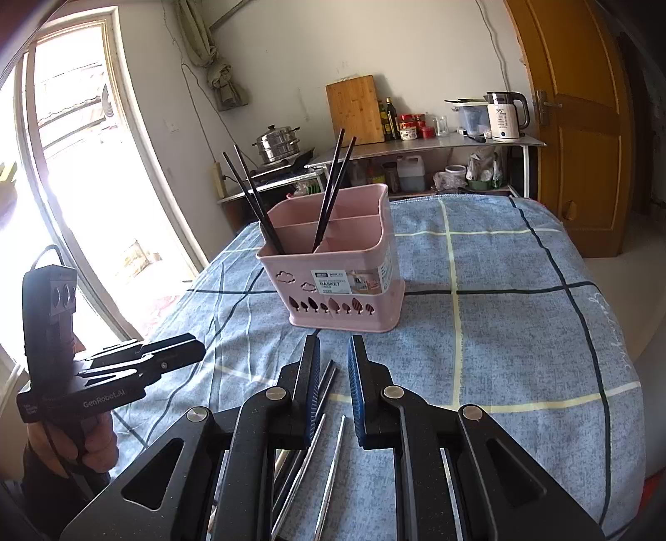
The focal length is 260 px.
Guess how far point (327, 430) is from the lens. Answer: About 21 centimetres.
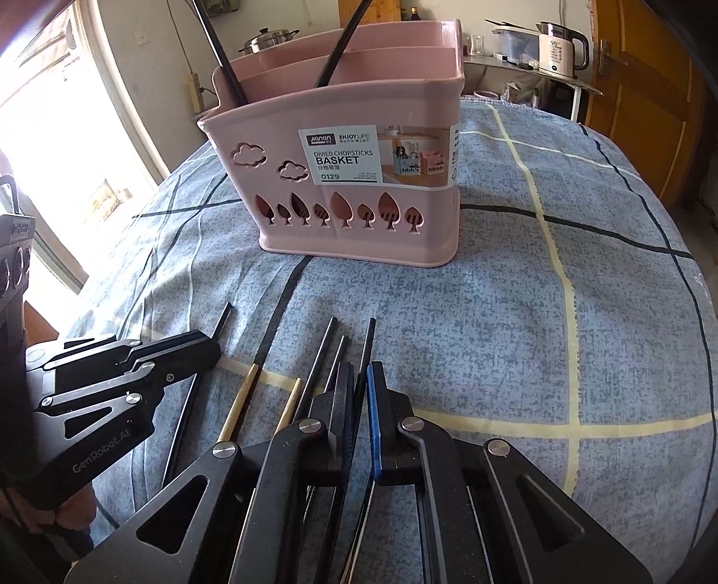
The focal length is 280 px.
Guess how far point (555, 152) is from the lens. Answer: About 23 centimetres.
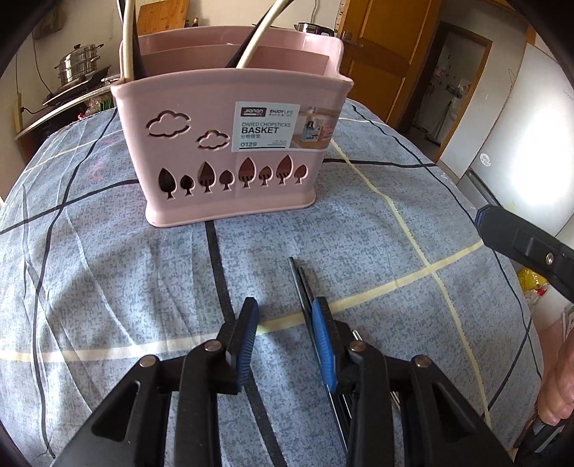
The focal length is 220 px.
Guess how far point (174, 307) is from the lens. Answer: About 12 centimetres.
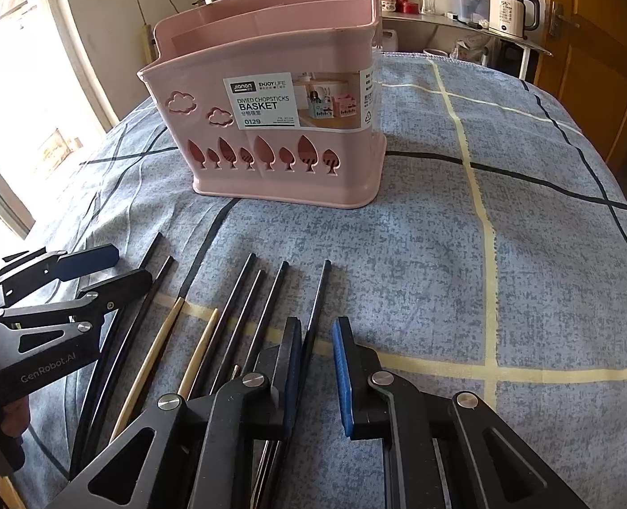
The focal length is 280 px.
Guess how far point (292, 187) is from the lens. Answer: About 17 centimetres.
